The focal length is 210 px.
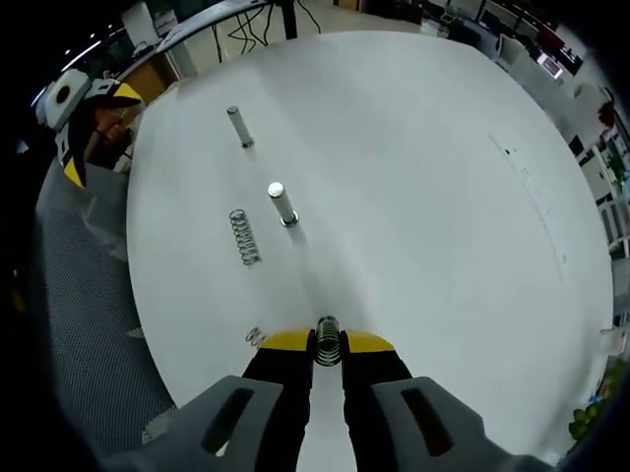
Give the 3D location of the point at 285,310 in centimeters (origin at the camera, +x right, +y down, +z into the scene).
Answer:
(-3.2, 6.0, 17.0)

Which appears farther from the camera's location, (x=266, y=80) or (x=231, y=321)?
(x=266, y=80)

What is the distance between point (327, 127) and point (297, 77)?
143 millimetres

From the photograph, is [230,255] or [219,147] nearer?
[230,255]

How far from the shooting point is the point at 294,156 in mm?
213

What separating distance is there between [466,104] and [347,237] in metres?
0.34

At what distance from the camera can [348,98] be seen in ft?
0.79

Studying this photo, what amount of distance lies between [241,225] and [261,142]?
10.7cm

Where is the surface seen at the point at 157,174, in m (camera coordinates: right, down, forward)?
(-0.236, -0.095, 0.219)

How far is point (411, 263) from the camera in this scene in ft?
0.59

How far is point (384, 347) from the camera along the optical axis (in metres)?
0.09

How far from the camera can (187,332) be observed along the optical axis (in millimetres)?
164

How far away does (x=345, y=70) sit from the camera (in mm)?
266

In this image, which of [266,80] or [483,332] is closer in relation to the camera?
[483,332]

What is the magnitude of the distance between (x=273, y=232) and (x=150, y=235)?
169 millimetres

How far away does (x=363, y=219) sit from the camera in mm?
191

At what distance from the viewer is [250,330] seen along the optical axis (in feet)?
0.54

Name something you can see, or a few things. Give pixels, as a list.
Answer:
- spring (328, 339)
